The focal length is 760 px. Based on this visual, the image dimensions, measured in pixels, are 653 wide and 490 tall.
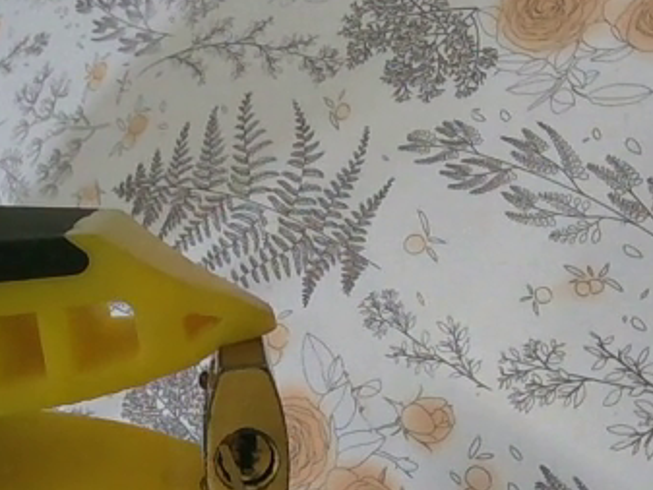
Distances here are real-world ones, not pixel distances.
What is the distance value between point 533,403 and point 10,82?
15.18 inches

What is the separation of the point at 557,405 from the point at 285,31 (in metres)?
0.213

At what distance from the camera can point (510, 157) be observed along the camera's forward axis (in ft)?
0.923

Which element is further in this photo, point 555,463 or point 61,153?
point 61,153

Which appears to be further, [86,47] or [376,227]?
[86,47]

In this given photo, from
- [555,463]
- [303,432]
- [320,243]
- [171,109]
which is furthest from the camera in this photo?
[171,109]

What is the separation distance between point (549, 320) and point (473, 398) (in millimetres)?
36

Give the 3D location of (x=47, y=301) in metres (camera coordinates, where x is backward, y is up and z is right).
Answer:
(-0.106, -0.008, -0.040)

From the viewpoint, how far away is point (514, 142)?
282mm

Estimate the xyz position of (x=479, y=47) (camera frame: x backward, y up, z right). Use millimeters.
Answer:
(-303, 78, 60)

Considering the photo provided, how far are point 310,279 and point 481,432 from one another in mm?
92

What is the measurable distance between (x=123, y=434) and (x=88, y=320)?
0.130ft

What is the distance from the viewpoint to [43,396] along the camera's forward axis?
0.107 meters

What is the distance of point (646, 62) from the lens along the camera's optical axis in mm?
268

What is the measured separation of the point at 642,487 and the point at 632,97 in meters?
0.128

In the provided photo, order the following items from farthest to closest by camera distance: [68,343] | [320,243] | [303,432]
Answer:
[320,243] > [303,432] > [68,343]

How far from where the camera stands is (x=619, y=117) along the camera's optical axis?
0.872ft

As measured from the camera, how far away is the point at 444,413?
0.860 feet

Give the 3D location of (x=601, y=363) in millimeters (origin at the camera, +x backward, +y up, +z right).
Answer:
(-243, -37, 86)

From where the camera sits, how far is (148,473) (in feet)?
0.419

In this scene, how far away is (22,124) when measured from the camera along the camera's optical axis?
452 millimetres

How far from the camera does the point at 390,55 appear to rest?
0.324 metres

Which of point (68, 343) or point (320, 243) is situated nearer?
point (68, 343)
